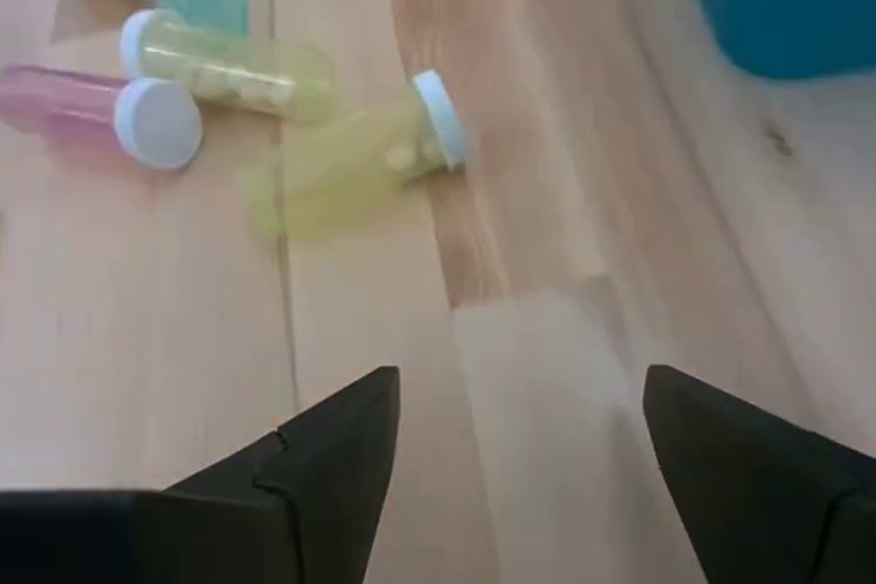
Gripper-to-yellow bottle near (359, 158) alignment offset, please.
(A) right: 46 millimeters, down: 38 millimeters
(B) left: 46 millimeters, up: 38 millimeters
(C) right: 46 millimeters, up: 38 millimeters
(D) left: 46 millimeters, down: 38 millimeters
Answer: (B)
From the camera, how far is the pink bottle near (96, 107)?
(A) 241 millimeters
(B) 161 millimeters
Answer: (B)
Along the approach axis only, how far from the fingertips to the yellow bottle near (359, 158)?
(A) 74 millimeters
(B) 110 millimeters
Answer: (A)
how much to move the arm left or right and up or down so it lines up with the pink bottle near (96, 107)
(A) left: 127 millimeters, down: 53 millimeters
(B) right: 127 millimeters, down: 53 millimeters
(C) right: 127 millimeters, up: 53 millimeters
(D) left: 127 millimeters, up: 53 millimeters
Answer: (D)
